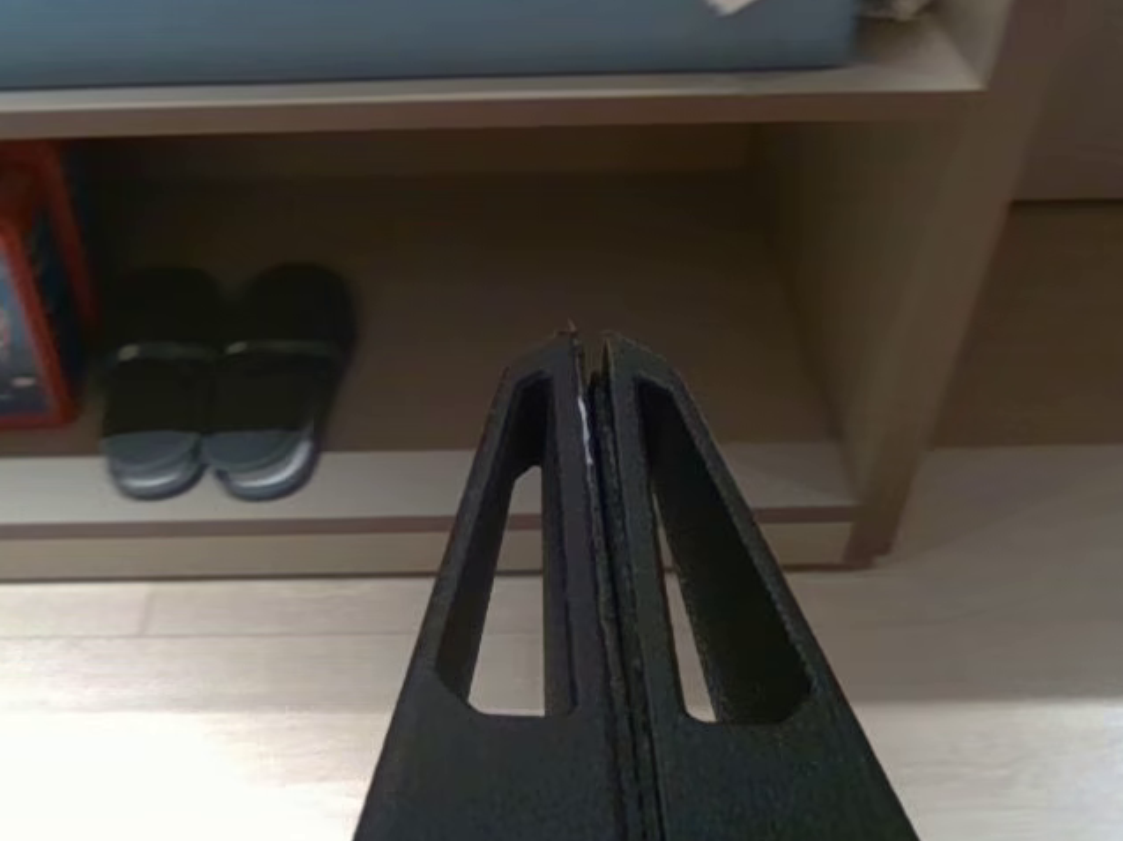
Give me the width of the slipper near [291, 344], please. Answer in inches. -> That'd be about 4 in.
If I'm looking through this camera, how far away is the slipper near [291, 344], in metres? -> 1.00 m from the camera.
